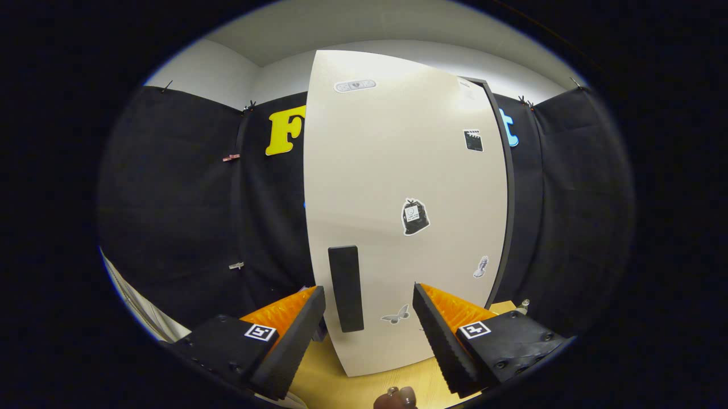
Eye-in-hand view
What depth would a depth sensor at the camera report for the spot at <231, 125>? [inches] About 27.7 in
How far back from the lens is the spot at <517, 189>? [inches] About 27.0 in
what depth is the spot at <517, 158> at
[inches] About 26.2 in
